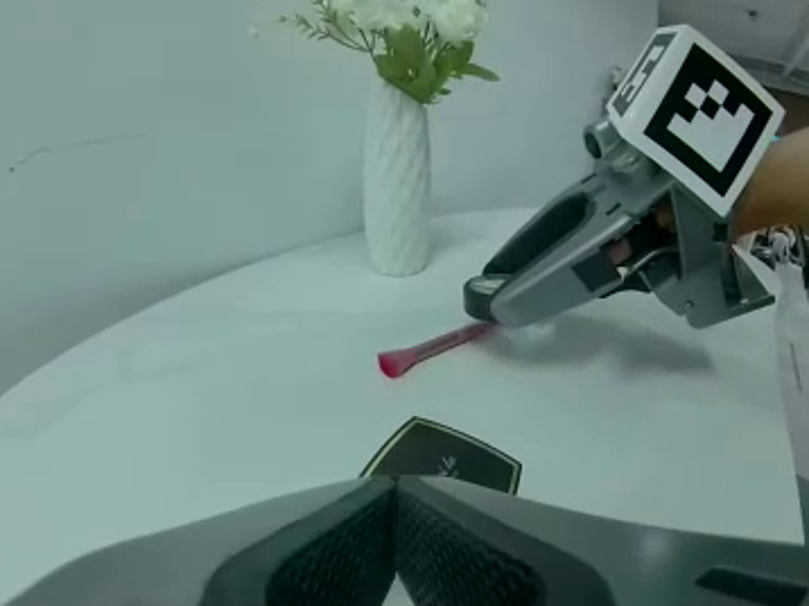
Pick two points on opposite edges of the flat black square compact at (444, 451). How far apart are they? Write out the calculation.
Actual size: about 6.5 cm
Edges: (383, 445), (516, 460)
Size in pixels = sqrt((516 - 383)^2 + (460 - 445)^2) = 134 px
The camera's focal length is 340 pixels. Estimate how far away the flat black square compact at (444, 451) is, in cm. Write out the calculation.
Depth = focal length * actual size / size in pixels = 340 * 6.5 / 134 = 16.5 cm
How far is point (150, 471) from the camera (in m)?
0.166
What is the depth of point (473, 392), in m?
0.216
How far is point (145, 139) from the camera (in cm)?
29.0
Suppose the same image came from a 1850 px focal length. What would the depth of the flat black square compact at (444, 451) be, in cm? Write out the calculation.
Depth = focal length * actual size / size in pixels = 1850 * 6.5 / 134 = 89.7 cm
